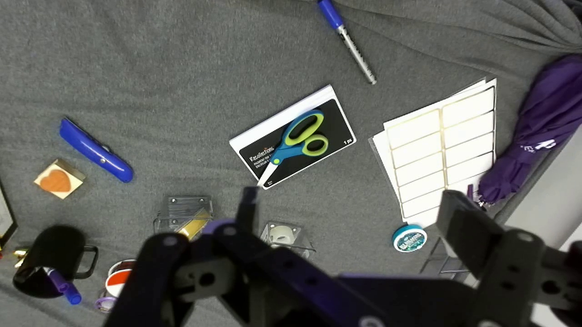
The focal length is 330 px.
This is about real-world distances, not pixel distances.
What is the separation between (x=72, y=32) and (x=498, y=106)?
72.2cm

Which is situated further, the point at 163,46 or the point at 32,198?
the point at 32,198

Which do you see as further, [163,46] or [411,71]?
[411,71]

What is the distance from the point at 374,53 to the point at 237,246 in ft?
1.660

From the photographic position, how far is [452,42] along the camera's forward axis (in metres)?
0.545

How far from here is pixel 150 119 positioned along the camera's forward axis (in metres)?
0.549

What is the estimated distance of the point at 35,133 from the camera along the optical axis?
53.1cm

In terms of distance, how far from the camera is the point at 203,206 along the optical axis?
0.657m

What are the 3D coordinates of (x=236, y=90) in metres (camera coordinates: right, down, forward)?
(-0.089, -0.122, 0.543)

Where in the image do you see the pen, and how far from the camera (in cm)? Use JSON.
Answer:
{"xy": [349, 42], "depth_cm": 50.9}

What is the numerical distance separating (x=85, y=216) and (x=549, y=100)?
2.932ft

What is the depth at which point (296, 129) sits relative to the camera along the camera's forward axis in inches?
22.48

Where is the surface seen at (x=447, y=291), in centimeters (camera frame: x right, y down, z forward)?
(4.3, 3.5, 9.1)

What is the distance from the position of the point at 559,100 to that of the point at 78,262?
0.933m

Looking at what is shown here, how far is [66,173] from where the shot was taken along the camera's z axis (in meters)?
0.569

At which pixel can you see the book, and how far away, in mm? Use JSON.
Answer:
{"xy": [268, 141], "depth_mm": 581}

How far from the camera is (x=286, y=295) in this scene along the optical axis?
83mm

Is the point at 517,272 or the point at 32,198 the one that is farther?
the point at 32,198

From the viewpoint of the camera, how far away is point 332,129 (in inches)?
23.09
